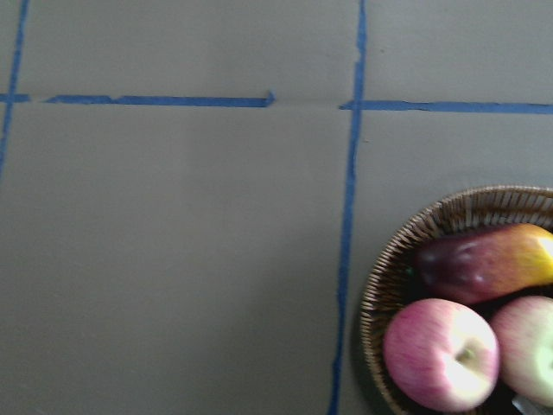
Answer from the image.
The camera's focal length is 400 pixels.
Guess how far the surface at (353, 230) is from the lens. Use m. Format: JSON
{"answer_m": 0.394}
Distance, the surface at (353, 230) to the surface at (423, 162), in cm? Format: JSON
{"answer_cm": 9.5}
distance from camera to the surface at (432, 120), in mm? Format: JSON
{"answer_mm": 393}
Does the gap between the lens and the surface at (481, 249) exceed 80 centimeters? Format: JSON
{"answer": false}
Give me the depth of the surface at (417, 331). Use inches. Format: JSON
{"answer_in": 11.9}
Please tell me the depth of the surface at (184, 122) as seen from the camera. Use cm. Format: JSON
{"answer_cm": 43.0}
